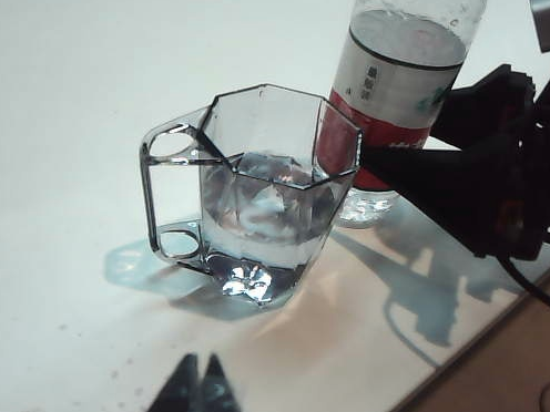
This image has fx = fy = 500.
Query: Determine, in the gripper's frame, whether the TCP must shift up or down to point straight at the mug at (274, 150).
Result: Down.
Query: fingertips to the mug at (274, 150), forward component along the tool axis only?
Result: About 193 mm.
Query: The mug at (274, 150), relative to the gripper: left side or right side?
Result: Right.
